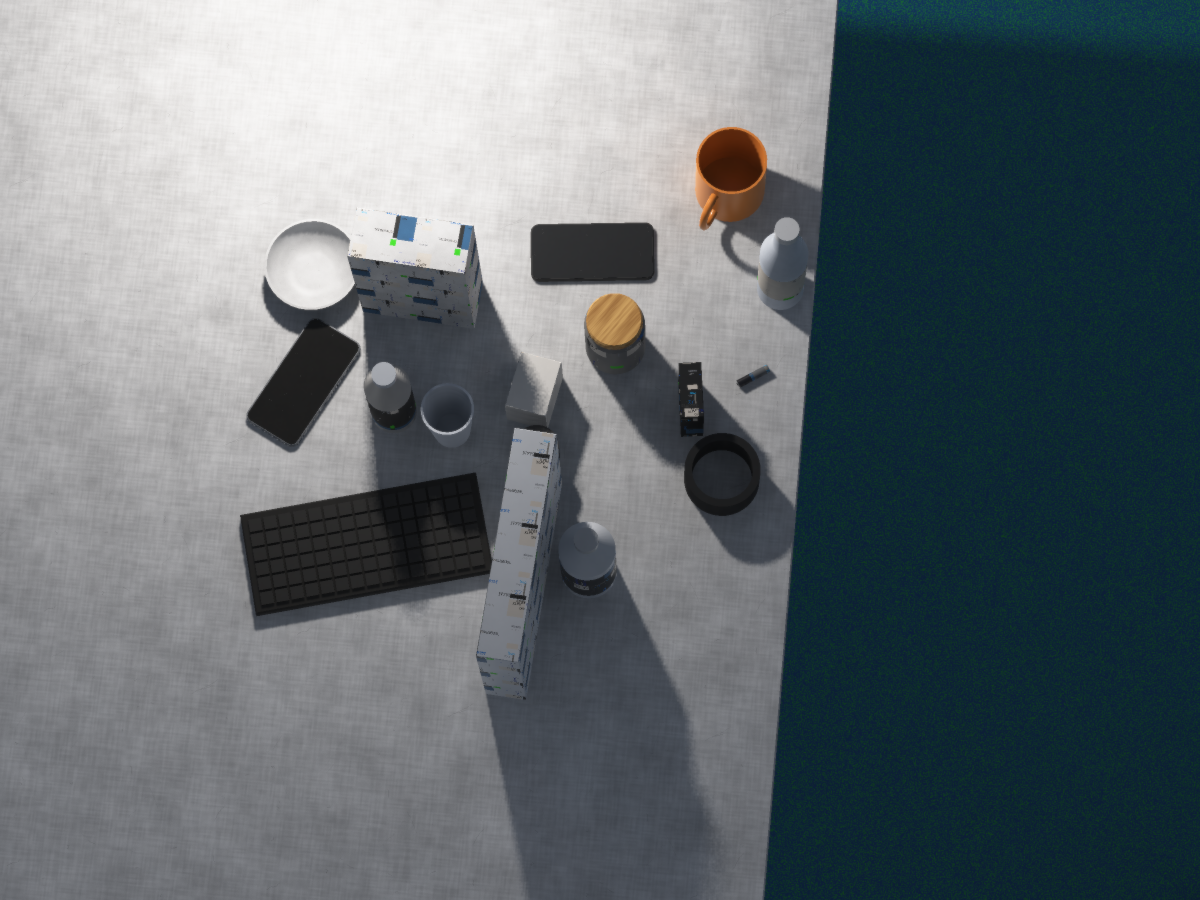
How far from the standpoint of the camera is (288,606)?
13.590 feet

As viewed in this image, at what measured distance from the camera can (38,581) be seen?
4170mm

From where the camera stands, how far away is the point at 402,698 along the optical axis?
13.529ft

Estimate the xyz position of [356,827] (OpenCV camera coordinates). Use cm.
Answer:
(-29.9, 46.3, 408.3)

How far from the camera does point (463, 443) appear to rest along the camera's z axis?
165.62 inches

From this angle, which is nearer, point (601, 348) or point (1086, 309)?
point (601, 348)

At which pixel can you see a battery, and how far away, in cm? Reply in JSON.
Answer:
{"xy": [753, 376], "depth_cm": 421.3}

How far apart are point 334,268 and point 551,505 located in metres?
0.461

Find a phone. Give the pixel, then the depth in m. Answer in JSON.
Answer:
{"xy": [303, 382], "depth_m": 4.223}

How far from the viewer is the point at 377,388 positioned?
4.075 metres

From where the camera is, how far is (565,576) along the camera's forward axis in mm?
4095

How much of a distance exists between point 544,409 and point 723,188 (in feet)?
1.284

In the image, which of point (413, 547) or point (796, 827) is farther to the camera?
point (796, 827)

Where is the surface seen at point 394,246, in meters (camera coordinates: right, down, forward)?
(-0.250, -0.247, 4.040)

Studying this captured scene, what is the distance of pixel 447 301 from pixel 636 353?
9.67 inches

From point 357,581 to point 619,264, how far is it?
1.738 ft

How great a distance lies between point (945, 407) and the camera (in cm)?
488.3

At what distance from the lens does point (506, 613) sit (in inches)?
153.92
